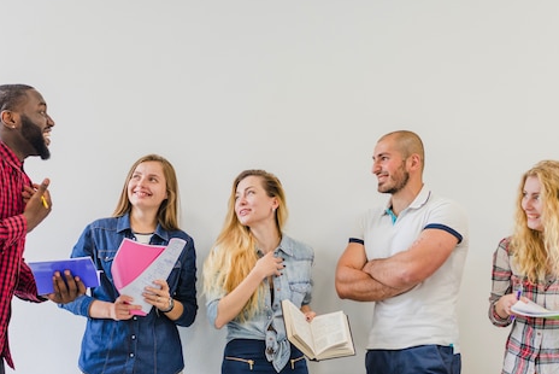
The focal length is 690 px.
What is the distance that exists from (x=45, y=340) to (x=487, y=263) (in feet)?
7.37

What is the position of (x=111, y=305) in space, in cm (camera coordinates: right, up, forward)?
(-72, -51, 297)

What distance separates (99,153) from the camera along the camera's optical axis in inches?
140

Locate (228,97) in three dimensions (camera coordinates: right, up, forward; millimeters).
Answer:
(-267, 468, 3594)

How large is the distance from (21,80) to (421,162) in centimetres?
213

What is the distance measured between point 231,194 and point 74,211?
0.87 metres

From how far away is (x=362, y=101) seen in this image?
357 cm

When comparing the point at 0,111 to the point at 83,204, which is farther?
the point at 83,204

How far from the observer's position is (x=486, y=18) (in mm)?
3596

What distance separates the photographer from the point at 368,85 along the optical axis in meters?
3.58

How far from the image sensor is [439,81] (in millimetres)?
3564

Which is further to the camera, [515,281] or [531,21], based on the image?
[531,21]

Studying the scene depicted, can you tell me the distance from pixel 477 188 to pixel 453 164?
17 centimetres

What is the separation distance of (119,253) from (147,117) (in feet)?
3.38

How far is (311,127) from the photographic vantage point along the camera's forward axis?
3.56m

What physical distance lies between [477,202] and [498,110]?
0.48m

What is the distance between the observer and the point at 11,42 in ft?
12.0

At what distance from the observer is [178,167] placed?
3549 mm

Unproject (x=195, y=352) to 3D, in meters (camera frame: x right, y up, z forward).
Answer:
(-0.42, -0.82, 3.45)

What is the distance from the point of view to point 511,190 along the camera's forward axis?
3481 millimetres
